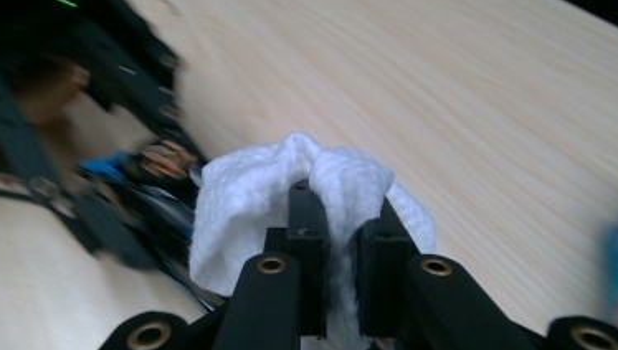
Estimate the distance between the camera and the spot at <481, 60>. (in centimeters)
29.9
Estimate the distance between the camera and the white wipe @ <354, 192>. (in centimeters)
8.3
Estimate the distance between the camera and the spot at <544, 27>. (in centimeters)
34.0
